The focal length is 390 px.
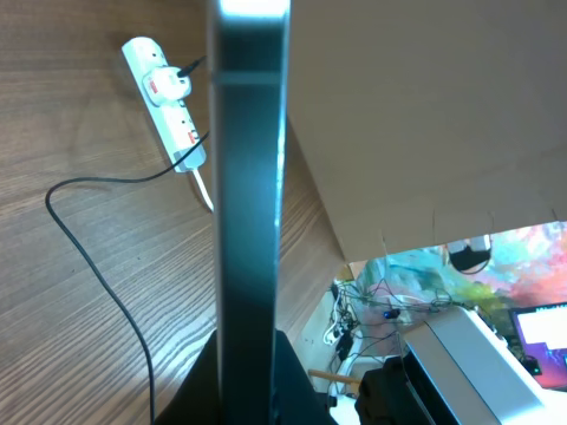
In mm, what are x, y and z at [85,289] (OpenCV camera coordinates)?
(-224, 88, 413)

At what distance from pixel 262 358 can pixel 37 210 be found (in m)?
0.42

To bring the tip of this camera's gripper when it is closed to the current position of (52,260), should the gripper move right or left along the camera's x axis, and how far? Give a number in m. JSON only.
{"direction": "left", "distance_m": 0.239}

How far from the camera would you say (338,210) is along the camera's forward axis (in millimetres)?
950

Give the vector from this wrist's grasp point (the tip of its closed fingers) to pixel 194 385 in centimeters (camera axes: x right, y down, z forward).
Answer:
(-0.6, -0.4, -3.1)

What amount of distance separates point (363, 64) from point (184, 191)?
46.3 cm

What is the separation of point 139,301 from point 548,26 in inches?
29.98

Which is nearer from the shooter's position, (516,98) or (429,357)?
(429,357)

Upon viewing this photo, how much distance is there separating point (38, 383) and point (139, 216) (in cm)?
22.4

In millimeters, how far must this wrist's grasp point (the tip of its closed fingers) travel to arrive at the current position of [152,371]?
428

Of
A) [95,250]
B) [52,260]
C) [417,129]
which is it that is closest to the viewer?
[52,260]

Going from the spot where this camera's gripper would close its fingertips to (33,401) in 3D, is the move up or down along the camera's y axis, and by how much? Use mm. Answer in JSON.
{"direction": "down", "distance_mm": 149}

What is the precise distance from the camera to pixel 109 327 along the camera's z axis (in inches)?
16.79

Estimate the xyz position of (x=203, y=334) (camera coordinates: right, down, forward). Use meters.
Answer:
(-0.116, 0.177, 0.545)

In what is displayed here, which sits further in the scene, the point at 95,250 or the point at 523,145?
the point at 523,145

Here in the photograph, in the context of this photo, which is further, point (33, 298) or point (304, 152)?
point (304, 152)

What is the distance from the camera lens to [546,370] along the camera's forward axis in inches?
83.96

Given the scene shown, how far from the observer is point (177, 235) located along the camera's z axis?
21.53 inches

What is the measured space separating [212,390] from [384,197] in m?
0.86

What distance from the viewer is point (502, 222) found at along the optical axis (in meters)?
0.81

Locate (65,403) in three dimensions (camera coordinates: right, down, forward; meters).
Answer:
(-0.222, 0.194, 0.368)

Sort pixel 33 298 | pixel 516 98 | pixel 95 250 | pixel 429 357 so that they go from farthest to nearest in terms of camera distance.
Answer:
pixel 516 98 → pixel 95 250 → pixel 33 298 → pixel 429 357

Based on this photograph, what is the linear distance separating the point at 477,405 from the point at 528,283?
2.39 m

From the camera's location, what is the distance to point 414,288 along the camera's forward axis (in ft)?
8.00

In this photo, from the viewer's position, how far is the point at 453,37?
0.71 meters

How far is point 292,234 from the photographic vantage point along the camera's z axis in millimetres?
806

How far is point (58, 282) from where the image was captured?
1.281ft
